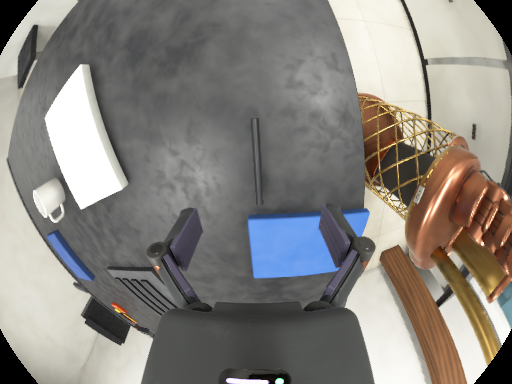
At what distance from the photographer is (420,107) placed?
805 millimetres

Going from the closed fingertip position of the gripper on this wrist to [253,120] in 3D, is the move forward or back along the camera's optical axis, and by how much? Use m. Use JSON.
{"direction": "forward", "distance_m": 0.093}

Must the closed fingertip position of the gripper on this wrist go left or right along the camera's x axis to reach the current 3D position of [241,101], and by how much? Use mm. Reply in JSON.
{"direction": "left", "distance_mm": 24}

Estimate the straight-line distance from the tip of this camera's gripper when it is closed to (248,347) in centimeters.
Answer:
10.2

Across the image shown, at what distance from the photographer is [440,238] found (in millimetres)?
297

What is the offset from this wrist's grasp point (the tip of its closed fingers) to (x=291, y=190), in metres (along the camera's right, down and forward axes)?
(0.057, -0.023, 0.155)

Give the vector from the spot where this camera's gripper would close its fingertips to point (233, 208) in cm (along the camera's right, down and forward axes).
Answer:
(-4.3, 0.9, 17.4)

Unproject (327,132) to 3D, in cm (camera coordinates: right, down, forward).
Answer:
(10.9, -9.1, 24.2)

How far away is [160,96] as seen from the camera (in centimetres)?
21.6

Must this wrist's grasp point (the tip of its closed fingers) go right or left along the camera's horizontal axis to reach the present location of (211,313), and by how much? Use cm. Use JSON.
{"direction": "left", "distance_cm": 1.8}

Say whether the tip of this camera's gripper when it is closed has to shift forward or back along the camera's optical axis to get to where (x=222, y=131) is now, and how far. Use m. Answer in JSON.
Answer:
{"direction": "forward", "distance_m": 0.111}

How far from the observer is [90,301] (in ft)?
2.677

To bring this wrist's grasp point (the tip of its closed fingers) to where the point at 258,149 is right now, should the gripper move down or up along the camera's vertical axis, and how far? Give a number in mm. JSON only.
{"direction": "up", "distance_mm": 82}

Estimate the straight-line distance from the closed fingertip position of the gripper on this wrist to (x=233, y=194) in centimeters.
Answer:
16.7

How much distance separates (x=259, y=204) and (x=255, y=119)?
0.136 metres

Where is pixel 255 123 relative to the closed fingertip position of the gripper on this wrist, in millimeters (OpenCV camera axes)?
(-4, -115, 94)

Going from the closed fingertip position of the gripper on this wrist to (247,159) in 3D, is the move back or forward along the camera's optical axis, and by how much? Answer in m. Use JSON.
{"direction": "forward", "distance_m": 0.131}

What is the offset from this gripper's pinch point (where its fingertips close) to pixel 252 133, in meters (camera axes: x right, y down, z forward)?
(-0.008, -0.103, 0.102)
